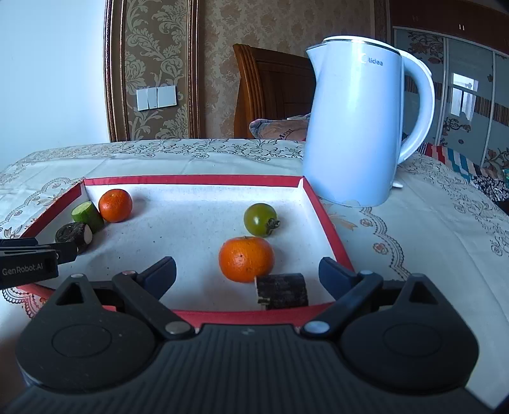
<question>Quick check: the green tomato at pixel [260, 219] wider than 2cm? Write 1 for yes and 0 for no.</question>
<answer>1</answer>
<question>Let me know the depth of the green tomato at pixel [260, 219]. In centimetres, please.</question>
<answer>around 22.8cm</answer>
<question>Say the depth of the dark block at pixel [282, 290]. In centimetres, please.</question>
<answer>around 14.5cm</answer>
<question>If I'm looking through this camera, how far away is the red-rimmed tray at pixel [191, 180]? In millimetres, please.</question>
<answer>around 297mm</answer>
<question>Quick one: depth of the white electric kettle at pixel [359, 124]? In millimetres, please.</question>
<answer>around 273mm</answer>
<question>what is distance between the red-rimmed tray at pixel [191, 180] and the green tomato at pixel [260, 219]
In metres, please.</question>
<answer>around 0.118m</answer>
